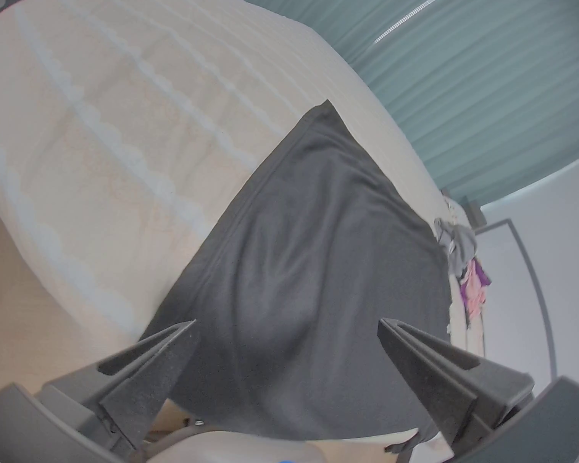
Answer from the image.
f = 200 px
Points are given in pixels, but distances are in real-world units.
Prompt: How far is point (462,178) from point (436,166)? Roughly is fine.
Response: 11in

Prompt: Could you estimate how far point (462,178) is from the camera? Roughly is fine.
Response: 55in

Prompt: Where along the depth axis is point (127,255), counting from the camera? Roughly is fine.
Response: 4in

